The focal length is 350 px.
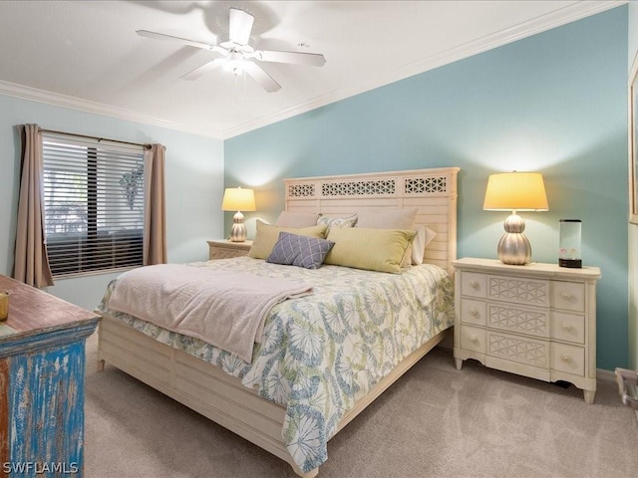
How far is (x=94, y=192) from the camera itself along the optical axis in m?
3.91

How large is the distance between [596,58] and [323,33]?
197 cm

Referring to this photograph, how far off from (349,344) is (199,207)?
3.83 m

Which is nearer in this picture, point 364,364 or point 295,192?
point 364,364

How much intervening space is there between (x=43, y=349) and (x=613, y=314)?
320 cm

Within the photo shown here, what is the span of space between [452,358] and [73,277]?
3924 mm

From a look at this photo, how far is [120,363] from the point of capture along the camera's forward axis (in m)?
2.42

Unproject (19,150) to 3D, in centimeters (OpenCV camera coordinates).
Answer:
(-291, -86, 337)

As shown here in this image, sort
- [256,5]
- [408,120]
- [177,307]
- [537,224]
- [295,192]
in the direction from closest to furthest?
1. [177,307]
2. [256,5]
3. [537,224]
4. [408,120]
5. [295,192]

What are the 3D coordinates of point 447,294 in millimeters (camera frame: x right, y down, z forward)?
(1078, 465, 2912)

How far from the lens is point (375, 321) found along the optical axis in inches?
78.1

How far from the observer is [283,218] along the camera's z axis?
12.5ft

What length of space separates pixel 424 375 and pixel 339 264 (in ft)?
3.45

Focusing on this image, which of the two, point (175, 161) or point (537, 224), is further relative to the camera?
point (175, 161)

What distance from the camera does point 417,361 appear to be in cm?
272

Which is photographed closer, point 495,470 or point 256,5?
point 495,470

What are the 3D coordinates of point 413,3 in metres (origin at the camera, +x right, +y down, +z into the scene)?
(0.64, -1.59, 2.34)

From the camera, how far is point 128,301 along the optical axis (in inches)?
88.7

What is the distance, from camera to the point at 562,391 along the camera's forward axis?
2320 millimetres

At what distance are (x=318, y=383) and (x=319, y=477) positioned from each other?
1.52 ft

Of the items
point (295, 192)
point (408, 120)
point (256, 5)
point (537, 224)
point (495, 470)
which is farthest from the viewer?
point (295, 192)

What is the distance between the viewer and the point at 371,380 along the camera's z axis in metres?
1.87

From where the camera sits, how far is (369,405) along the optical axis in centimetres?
213
